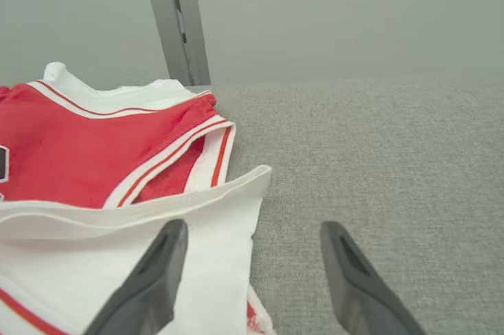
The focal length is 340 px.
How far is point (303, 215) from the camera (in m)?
0.18
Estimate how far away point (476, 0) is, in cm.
50.3
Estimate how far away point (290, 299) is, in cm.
14.3
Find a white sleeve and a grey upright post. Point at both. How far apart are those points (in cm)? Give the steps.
White sleeve: at (111, 258), depth ~ 14.9 cm
Grey upright post: at (172, 19), depth ~ 57.5 cm
Offset in the image plane ~ 34.0 cm
Depth offset = 57.5 - 14.9 = 42.6 cm
Straight-line distance = sqrt(offset in the image plane**2 + depth offset**2) = sqrt(34.0**2 + 42.6**2) = 54.5 cm
